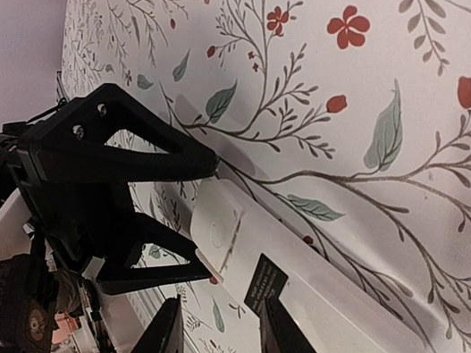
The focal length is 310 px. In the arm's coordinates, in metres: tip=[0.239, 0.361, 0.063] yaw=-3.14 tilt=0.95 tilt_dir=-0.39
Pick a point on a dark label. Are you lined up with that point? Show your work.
Dark label: at (267, 283)
Where the gripper would land if lowered vertically: (290, 275)
Offset right in the image ≈ -0.013 m
Offset up in the image ≈ -0.010 m
Image right, in the arm's axes = (cos(yaw), sin(yaw)) = (cos(-3.14), sin(-3.14)) = (-1.000, -0.002)
Image up, in the arm's axes = (-sin(yaw), cos(yaw)) = (0.002, -1.000)
Move = offset right · image right + offset up · image up = -0.013 · (-1.000, -0.002) + (-0.010) · (0.002, -1.000) = (0.013, 0.010) m
Target = tip + move = (0.239, 0.361) + (0.013, 0.010) = (0.252, 0.371) m
Length of the move = √(0.013² + 0.010²) = 0.016 m
Lined up (within 0.02 m)? 0.016 < 0.02, so yes
